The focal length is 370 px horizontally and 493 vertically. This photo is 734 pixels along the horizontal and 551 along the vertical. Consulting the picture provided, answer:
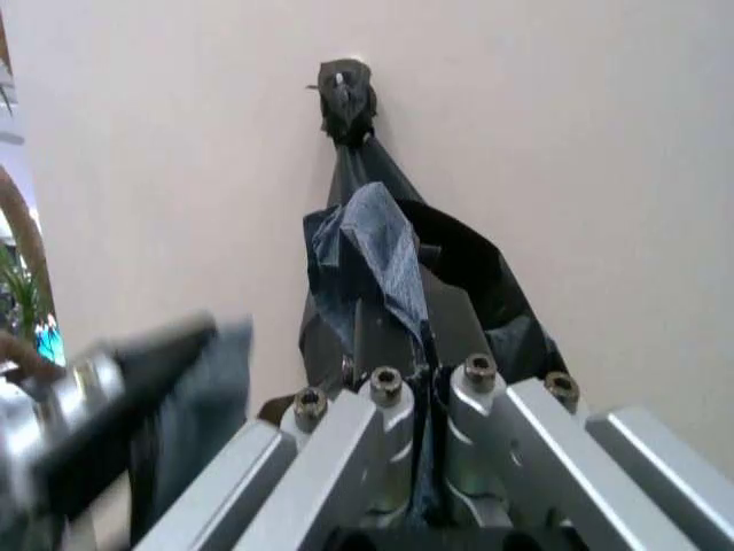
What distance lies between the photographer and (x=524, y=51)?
1.308 ft

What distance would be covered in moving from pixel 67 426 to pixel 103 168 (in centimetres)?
59.6

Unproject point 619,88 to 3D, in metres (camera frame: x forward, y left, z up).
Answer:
(0.373, -0.256, 0.141)

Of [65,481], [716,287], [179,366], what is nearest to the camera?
[65,481]

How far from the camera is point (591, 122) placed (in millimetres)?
380

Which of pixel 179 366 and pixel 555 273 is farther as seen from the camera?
pixel 555 273

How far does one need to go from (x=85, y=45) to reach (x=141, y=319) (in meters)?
0.328

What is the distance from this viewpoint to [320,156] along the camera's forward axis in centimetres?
46.9

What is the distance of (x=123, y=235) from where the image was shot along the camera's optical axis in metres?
0.562

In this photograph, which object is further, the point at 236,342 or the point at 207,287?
the point at 207,287

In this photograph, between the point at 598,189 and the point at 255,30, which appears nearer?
the point at 598,189

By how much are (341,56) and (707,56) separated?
370 millimetres

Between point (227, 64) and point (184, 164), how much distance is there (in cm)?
12.1

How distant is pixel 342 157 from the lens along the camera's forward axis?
420 mm

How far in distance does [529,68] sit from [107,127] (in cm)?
58.9

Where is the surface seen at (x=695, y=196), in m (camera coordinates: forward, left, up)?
(0.354, -0.315, 0.057)

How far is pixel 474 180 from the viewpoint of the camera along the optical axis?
415 mm

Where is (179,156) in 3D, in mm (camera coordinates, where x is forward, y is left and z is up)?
(529, 261, 128)

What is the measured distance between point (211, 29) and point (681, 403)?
2.086 feet

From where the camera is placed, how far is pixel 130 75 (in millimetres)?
550

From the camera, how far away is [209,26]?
1.675ft

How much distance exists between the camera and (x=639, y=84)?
1.206ft

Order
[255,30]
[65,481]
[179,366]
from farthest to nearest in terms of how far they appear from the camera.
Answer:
1. [255,30]
2. [179,366]
3. [65,481]
